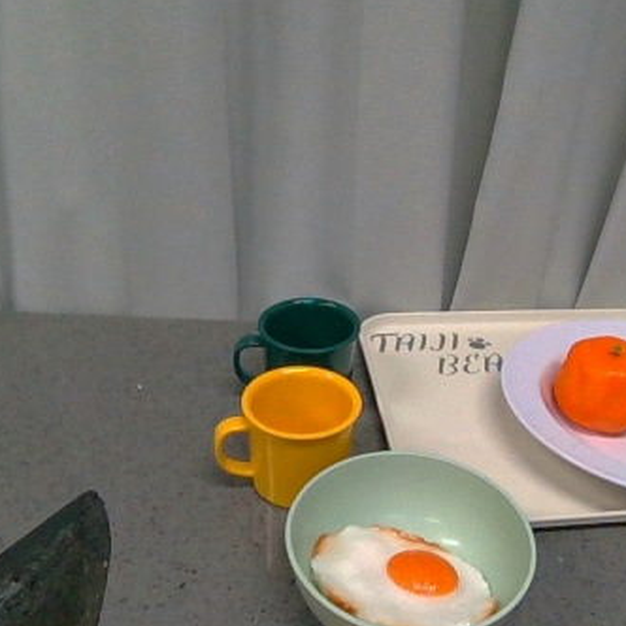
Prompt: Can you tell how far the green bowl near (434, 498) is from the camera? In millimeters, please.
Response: around 459 millimeters

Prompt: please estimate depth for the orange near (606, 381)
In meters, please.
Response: around 0.541 meters

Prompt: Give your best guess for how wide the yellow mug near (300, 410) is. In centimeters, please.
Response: around 7.4 centimeters

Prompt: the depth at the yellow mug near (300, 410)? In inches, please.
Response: around 20.1 inches

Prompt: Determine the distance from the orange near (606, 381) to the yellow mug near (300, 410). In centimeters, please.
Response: around 22.1 centimeters

